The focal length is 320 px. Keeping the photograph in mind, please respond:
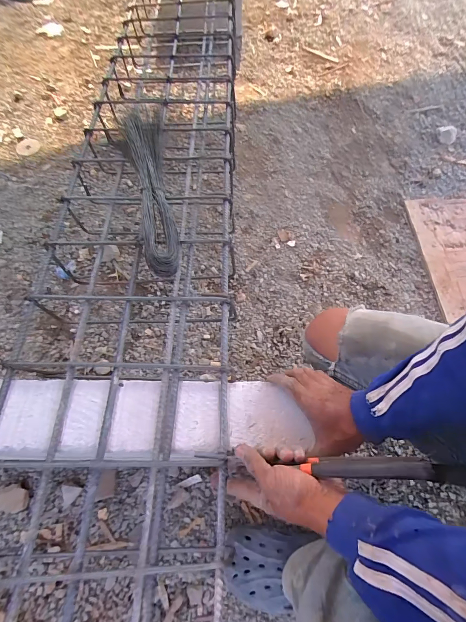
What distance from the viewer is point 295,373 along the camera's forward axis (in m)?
0.460

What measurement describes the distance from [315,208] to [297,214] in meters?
0.058

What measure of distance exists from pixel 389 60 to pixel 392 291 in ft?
3.639

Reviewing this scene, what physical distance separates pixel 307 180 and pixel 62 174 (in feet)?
2.409

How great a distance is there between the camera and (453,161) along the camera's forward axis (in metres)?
0.992

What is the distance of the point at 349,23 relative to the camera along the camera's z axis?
140.0 centimetres

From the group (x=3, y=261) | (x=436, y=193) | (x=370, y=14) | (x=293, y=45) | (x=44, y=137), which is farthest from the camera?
(x=370, y=14)

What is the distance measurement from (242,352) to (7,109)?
44.84 inches

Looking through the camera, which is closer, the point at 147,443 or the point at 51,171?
the point at 147,443

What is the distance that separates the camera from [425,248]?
824 millimetres

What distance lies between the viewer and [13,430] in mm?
445

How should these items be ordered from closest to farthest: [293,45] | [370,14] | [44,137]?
[44,137] → [293,45] → [370,14]

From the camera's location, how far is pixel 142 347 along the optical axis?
72.1cm

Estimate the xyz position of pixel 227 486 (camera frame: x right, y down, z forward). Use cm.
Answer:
(-0.8, 22.5, 40.9)

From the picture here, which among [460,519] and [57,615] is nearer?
[57,615]

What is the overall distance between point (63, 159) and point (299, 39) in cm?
108.0

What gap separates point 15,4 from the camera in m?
1.314

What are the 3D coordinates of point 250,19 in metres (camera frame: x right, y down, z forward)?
(0.075, -1.270, 1.389)

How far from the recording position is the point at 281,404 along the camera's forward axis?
0.462m

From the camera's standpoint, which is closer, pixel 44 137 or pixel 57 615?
pixel 57 615

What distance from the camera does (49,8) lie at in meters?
1.299

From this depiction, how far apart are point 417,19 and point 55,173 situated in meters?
1.698

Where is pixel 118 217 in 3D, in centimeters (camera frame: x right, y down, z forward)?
(-32.1, -26.2, 88.9)
